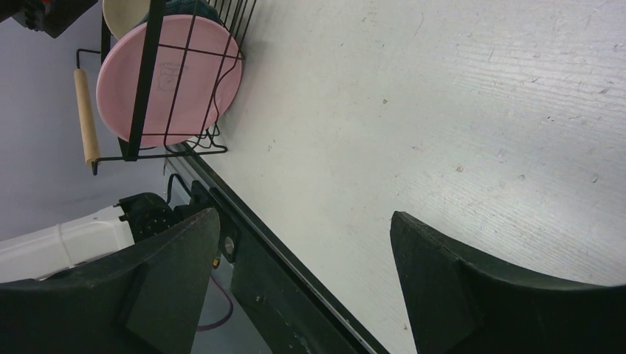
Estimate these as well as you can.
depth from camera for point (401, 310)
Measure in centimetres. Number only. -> 30.0
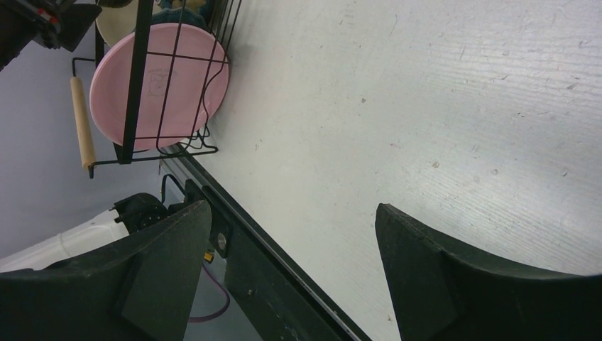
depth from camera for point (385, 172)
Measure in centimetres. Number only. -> 28.8
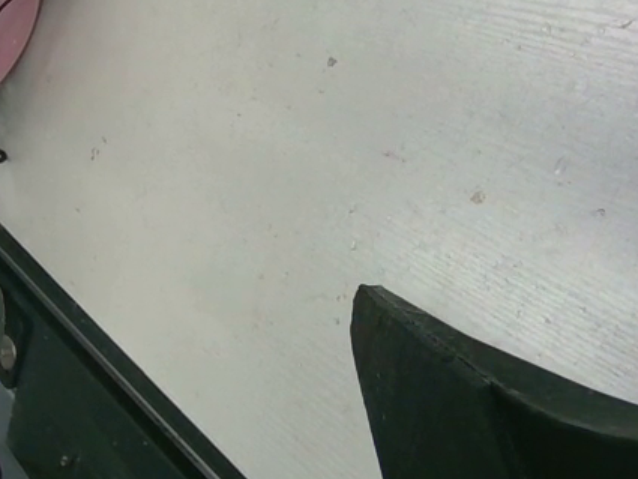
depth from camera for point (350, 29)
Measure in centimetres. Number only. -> 30.4
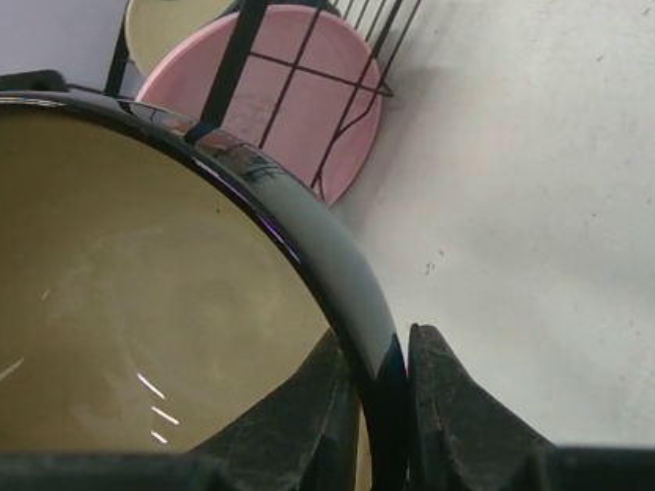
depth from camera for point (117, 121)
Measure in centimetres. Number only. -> 11.7
